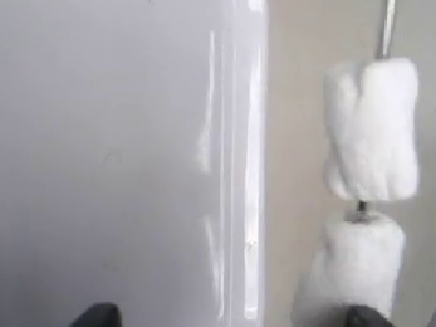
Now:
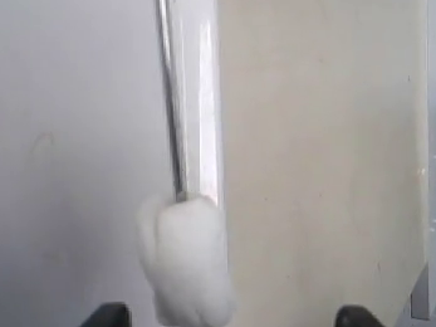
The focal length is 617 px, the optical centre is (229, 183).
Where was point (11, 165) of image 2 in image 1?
[84, 180]
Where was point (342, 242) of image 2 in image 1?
hidden
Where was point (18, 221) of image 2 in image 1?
[86, 233]
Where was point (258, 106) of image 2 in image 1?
[297, 131]
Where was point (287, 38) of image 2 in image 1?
[326, 67]
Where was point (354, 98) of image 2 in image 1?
hidden
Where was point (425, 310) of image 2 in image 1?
out of view
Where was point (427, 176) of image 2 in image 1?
out of view
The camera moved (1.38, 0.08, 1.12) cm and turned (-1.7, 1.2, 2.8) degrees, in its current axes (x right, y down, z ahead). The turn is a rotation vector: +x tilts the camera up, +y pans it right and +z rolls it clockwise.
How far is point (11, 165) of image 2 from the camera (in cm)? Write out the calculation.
Match in image 1: (84, 180)
Lens distortion: small
Corrected for the turn = (84, 180) rotated by (1.7, -1.2, -2.8) degrees = (70, 169)
Shift in x = 70 - 11 = 59 px
Pixels from centre = 70 - 229 = -159 px
Depth = (focal length * move right - pixels from centre * move ahead) / shift = (617 * 1.38 - (-159) * 1.12) / 59 = (851.46 - (-178.08)) / 59 = 1029.54 / 59 = 17.4 cm
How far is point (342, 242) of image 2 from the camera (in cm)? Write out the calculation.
Match in image 1: hidden, so can't triangulate
Depth ~ 48.6 cm
